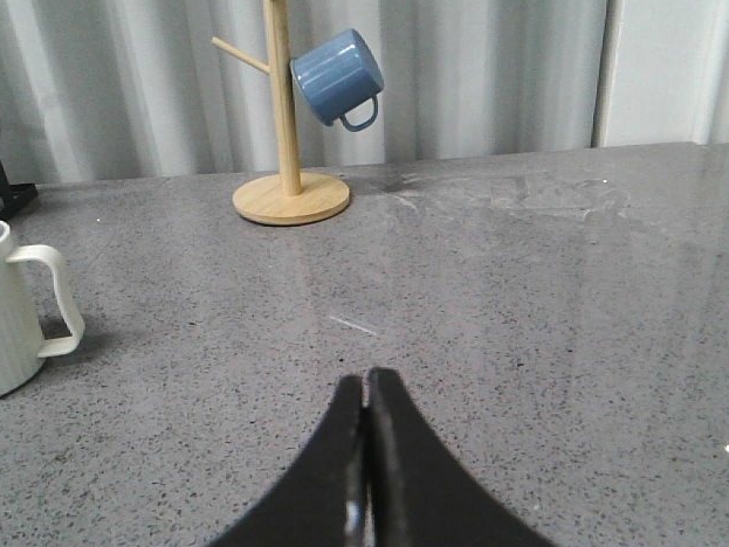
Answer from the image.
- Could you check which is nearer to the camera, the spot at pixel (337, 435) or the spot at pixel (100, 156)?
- the spot at pixel (337, 435)
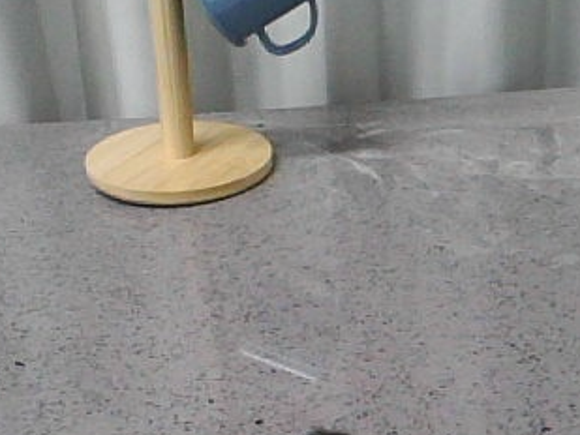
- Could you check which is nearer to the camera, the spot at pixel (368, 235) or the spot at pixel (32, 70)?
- the spot at pixel (368, 235)
